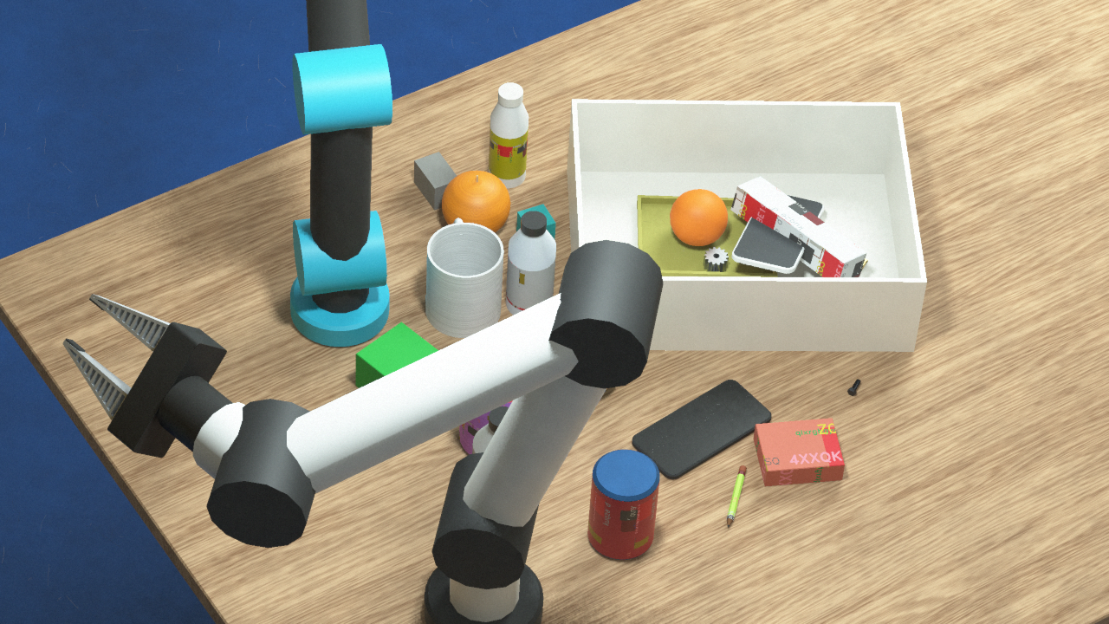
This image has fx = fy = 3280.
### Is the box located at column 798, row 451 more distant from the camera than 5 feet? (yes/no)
Yes

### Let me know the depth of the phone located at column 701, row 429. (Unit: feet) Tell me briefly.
The phone located at column 701, row 429 sits about 12.4 feet away.

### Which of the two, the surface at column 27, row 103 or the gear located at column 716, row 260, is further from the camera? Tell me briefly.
The surface at column 27, row 103 is farther.

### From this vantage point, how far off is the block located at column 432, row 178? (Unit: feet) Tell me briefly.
Estimated at 13.1 feet.

